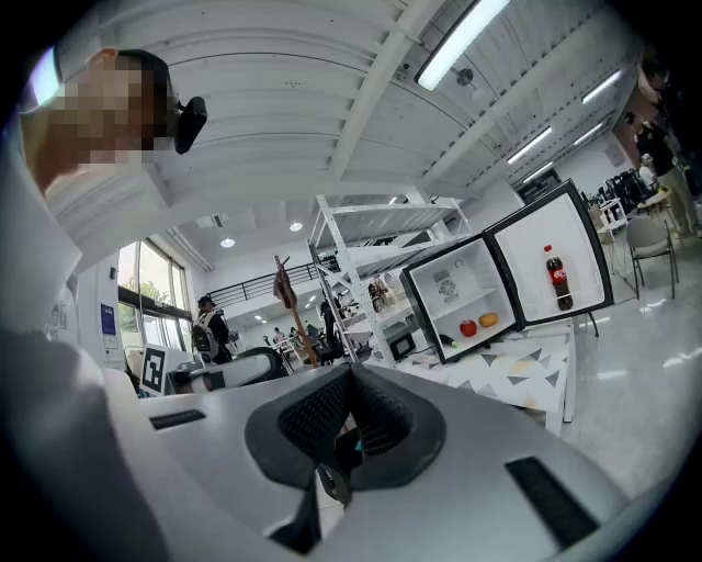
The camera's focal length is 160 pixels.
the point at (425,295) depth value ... 861 millimeters
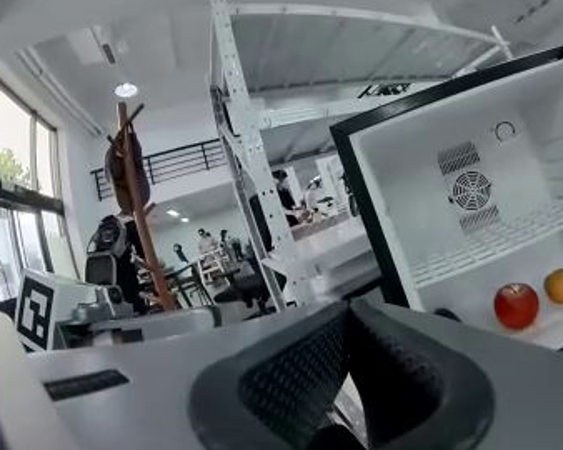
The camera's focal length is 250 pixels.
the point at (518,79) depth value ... 199 millimeters
